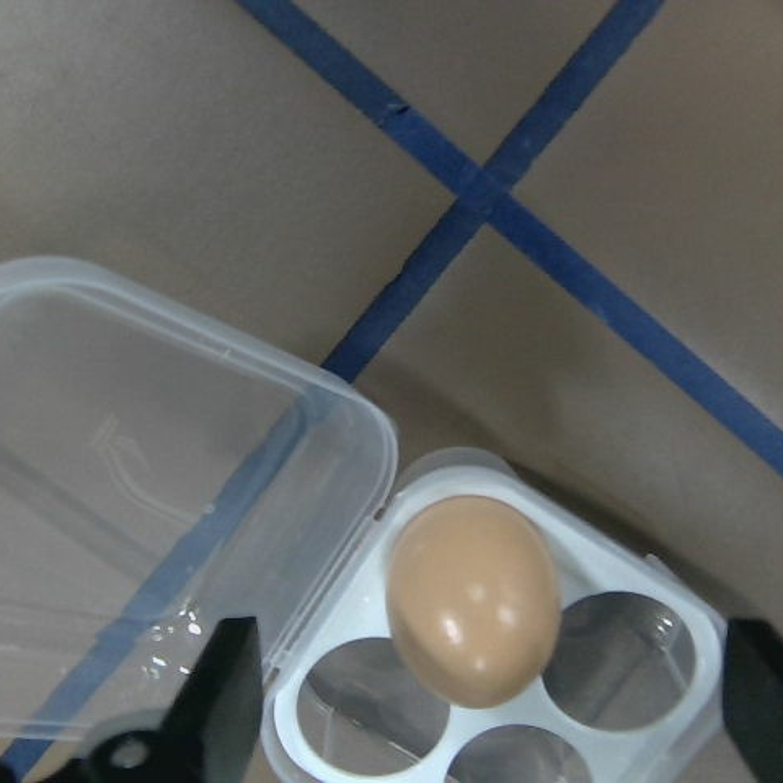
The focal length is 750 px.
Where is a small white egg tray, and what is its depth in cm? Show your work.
Pixel: (648, 754)
Edge pixels: (493, 470), (493, 728)
Apparent span = 728 - 470 = 258 px
Real span: about 7.2 cm
Distance from the camera = focal length * real span / apparent span = 750 * 7.2 / 258 = 20.9 cm
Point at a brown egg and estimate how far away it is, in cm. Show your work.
Pixel: (470, 583)
Edge pixels: (473, 496), (473, 707)
Apparent span = 707 - 496 = 211 px
Real span: about 4.9 cm
Distance from the camera = focal length * real span / apparent span = 750 * 4.9 / 211 = 17.4 cm
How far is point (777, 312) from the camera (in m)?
0.21
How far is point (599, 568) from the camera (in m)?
0.20
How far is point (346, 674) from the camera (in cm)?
22.1
